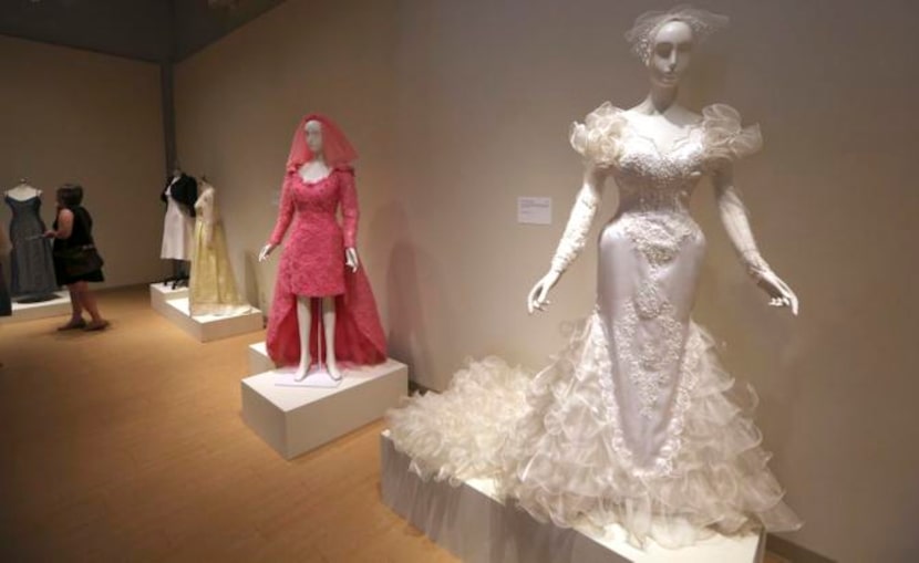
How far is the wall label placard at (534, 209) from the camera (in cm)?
246.9
